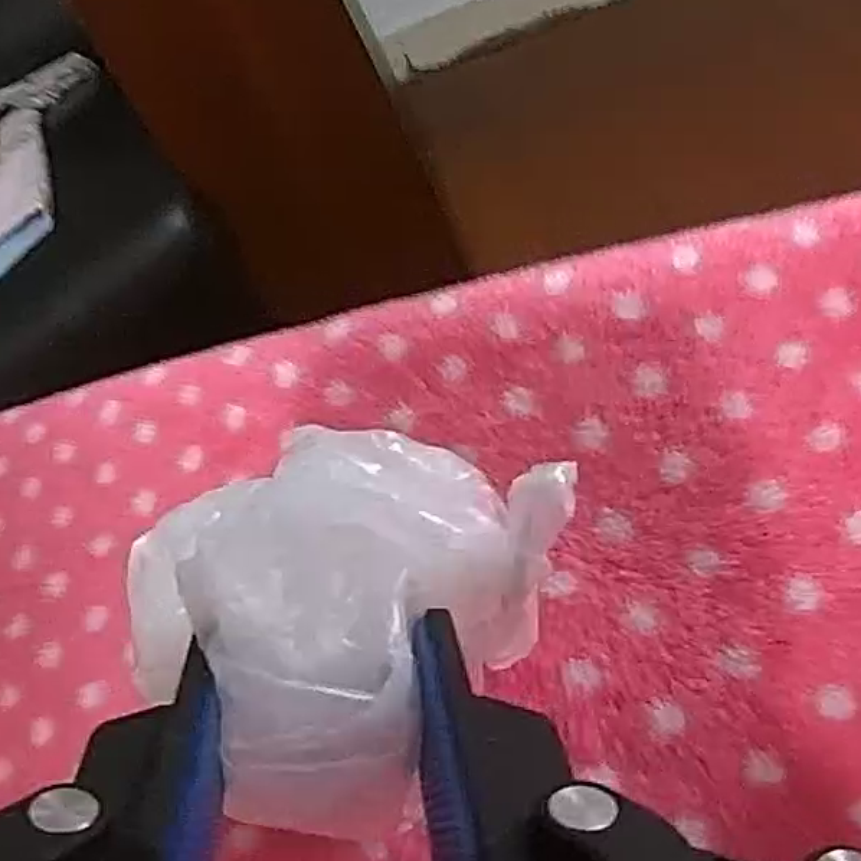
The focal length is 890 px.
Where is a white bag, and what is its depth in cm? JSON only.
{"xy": [303, 573], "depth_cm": 11.6}
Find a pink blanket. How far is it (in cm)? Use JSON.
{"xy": [807, 625], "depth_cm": 13.3}
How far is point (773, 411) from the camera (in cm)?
15.8
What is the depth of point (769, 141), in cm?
96.3
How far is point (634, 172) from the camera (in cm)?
103.0
